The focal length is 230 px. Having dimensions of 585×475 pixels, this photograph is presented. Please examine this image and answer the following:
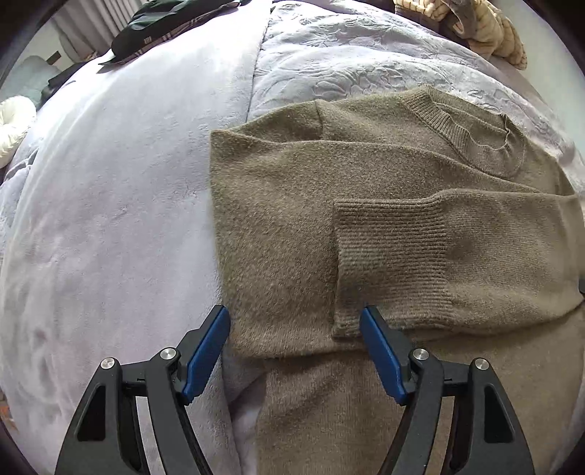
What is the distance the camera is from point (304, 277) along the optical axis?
0.120 m

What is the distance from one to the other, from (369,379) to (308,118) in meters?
0.189

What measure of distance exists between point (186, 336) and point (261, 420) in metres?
0.072

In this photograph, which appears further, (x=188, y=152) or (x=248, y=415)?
(x=188, y=152)

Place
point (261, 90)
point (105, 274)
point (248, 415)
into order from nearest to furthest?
1. point (248, 415)
2. point (105, 274)
3. point (261, 90)

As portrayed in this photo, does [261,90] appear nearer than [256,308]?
No

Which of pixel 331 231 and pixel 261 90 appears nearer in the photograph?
pixel 331 231

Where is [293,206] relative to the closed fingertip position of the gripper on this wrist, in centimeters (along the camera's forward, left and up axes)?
(0.3, 0.0, 6.0)

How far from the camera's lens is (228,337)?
4.47 inches

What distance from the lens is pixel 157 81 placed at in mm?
192

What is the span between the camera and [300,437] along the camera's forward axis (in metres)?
0.101

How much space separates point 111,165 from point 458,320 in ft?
1.057

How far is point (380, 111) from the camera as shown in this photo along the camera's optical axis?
0.151 meters

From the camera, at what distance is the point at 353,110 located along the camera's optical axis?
0.157 metres

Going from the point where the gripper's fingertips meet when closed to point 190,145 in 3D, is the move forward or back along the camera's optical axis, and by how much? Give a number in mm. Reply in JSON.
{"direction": "forward", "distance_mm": 36}

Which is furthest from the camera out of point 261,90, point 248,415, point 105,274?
point 261,90

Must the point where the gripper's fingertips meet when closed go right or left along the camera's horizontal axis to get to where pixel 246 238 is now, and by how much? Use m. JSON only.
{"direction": "left", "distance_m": 0.027}

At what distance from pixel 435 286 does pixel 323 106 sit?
0.157 metres

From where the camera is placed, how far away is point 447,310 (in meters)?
0.112

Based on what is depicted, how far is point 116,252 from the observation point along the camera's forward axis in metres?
0.146

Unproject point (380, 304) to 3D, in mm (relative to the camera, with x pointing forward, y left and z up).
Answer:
(117, -48, -31)

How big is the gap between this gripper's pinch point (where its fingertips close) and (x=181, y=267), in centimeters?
8.0

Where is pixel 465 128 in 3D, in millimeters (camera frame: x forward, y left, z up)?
(137, -153, 108)

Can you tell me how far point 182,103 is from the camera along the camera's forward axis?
0.590ft

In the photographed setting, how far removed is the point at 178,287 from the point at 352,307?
110 millimetres

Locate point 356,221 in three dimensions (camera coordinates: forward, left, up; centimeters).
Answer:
(12.5, -3.5, 1.5)

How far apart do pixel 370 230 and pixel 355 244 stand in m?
0.013
